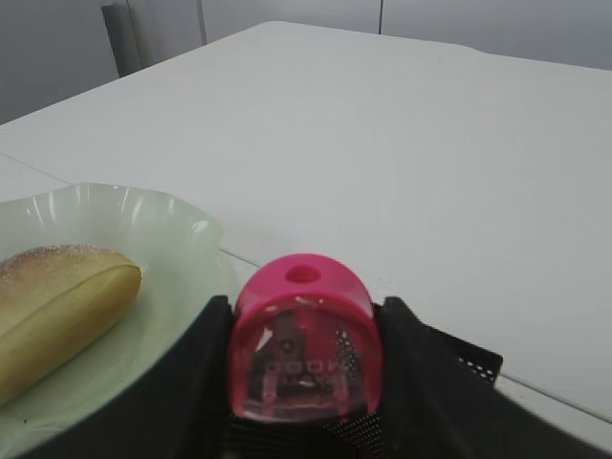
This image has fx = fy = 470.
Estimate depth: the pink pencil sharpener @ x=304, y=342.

4 inches

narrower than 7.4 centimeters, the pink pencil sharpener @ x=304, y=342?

yes

